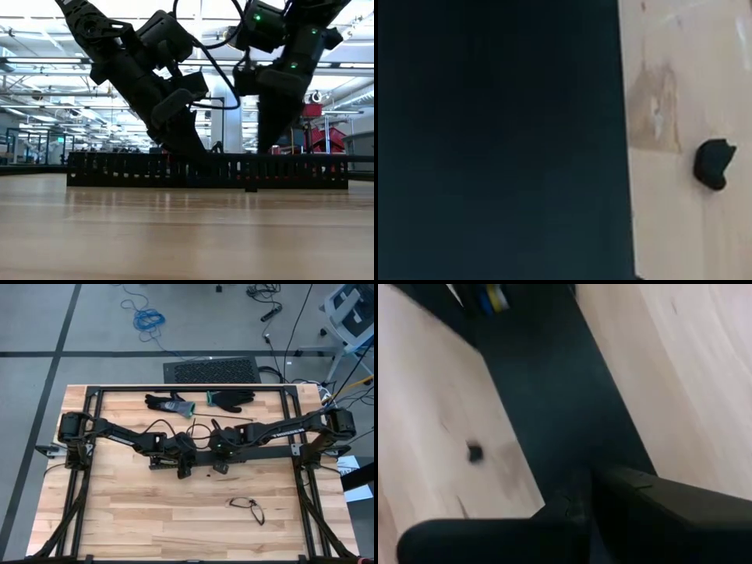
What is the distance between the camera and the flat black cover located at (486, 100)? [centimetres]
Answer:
I'd say 10.1 centimeters.
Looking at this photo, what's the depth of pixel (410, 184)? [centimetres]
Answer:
Approximately 9.0 centimeters.
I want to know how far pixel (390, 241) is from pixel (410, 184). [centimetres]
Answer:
Just about 1.1 centimeters.
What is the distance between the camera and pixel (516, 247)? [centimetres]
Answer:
Estimated at 9.0 centimeters.
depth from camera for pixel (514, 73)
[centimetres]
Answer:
Its depth is about 10.4 centimeters.
